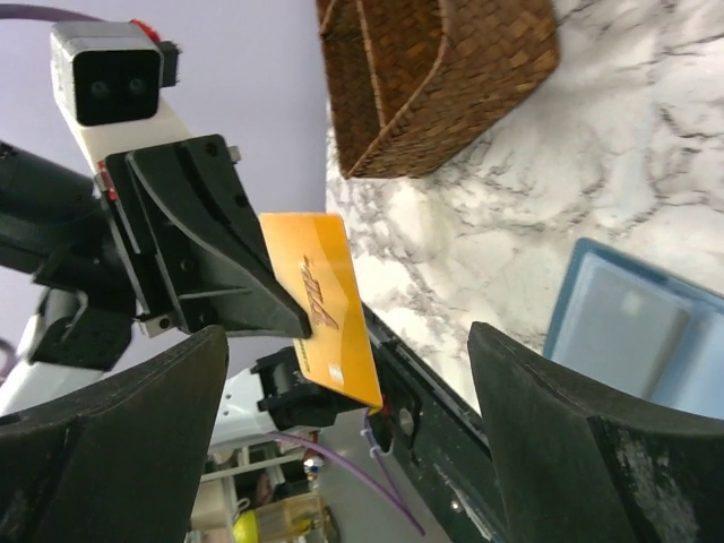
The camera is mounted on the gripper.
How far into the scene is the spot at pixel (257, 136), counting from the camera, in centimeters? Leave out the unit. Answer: 69
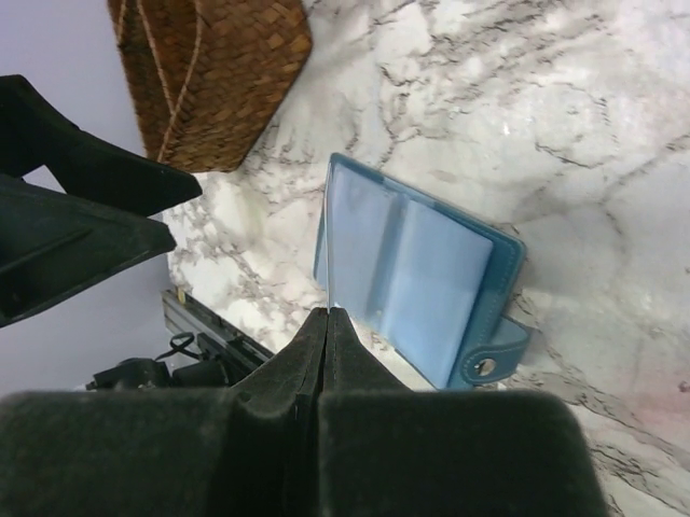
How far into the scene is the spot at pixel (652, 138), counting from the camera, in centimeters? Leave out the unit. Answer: 15
